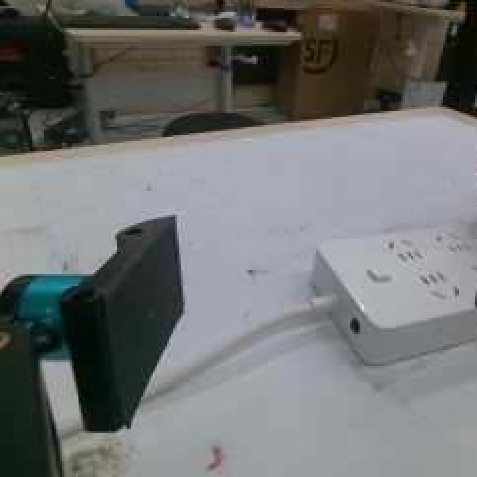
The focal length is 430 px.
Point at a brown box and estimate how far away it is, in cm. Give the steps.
Location: (324, 64)
Endpoints: (279, 59), (368, 68)
Apparent size = √((368 − 279)² + (68 − 59)²) = 89 px
Physical size ≈ 58.0 cm
Depth = focal length × physical size ÷ apparent size = 430 × 58.0 ÷ 89 = 280.2 cm
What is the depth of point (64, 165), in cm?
42.6
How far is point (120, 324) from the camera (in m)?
0.073
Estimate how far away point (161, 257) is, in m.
0.093
